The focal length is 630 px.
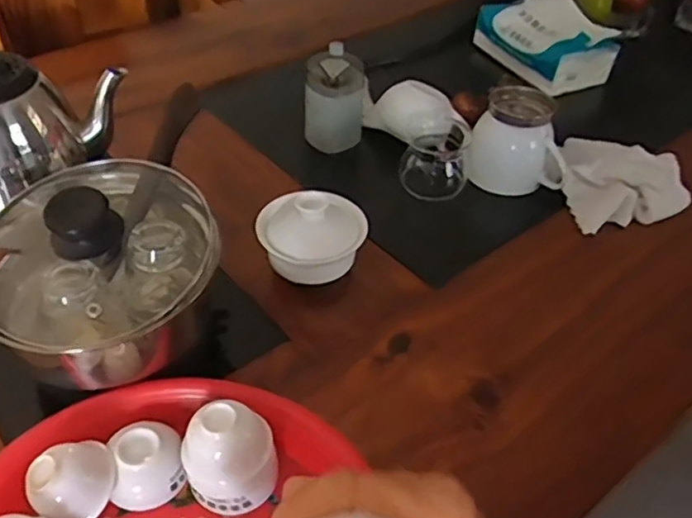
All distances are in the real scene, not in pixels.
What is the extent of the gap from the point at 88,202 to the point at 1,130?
0.480 ft

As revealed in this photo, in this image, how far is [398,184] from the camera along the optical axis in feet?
2.03

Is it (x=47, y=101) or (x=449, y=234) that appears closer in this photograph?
(x=47, y=101)

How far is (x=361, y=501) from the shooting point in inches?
8.79

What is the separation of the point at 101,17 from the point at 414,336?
144.0 cm

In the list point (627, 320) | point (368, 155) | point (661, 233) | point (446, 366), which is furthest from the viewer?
point (368, 155)

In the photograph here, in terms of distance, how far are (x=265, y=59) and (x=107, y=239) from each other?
0.46 metres

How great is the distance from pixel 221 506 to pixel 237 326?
303mm

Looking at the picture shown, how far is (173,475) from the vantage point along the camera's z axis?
1.202 ft

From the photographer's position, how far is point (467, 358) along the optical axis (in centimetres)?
46.4

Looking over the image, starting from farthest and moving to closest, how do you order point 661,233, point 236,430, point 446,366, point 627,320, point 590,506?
point 661,233
point 627,320
point 446,366
point 590,506
point 236,430

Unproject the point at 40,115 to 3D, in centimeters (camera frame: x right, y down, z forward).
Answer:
(-23.6, -11.1, 47.8)

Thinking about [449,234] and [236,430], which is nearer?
[236,430]

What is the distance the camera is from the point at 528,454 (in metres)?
0.41

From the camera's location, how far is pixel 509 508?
0.39 meters

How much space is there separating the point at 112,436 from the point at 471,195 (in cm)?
38.7

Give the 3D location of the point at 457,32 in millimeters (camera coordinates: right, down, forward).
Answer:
(145, -295, 847)

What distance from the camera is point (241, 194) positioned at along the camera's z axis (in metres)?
0.59

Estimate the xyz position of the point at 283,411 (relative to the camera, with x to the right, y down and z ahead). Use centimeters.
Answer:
(-4.0, 9.7, 39.2)

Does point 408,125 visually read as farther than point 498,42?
No

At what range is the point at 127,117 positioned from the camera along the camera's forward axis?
691 millimetres

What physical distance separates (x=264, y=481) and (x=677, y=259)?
0.40 metres

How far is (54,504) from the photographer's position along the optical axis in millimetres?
335
